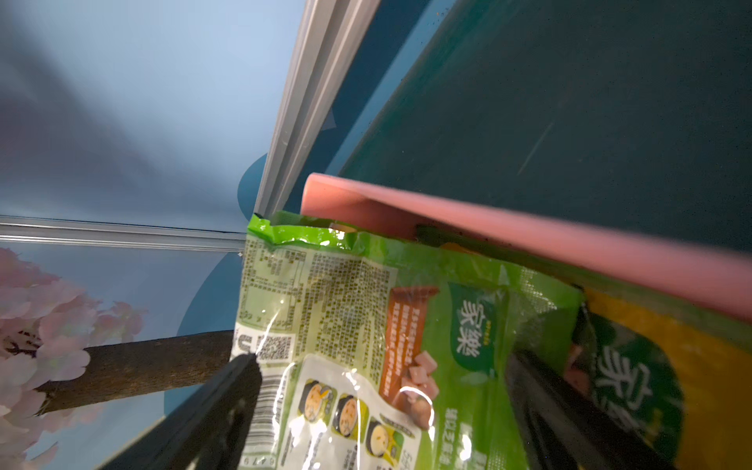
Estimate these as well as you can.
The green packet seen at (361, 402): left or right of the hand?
left

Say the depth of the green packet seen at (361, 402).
0.105 m

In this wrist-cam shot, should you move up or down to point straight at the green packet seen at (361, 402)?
down

